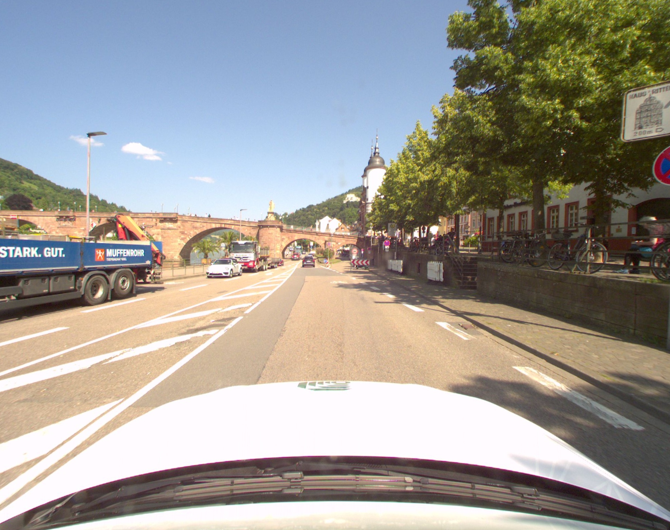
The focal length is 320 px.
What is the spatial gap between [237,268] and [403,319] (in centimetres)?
2017

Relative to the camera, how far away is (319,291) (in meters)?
13.8

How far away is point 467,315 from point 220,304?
6977mm

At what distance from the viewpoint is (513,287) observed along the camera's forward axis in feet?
32.0

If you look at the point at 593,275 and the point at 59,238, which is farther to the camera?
the point at 59,238

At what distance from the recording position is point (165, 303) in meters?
9.99

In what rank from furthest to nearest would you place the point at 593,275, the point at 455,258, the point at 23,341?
the point at 455,258
the point at 593,275
the point at 23,341

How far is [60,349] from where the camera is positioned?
520 cm

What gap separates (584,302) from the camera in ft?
22.9

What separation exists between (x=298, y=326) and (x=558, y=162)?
8068 millimetres

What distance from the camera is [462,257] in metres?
16.0

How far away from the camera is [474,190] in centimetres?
1678

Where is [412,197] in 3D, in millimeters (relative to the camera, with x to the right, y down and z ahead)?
(4437, -3826, 18882)

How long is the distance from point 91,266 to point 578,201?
30.9 metres

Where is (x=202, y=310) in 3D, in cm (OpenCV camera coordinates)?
(-377, 125, 901)

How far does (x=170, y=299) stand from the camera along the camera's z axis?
1128 centimetres

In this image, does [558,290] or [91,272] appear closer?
[558,290]

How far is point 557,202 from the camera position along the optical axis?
27.8m

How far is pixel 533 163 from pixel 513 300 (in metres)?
3.76

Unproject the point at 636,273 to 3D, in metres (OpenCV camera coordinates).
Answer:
(6.20, 0.16, 7.04)

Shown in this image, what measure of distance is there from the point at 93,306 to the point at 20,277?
2150 millimetres

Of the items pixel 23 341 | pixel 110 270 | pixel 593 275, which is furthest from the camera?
pixel 110 270

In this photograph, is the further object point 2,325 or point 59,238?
point 59,238
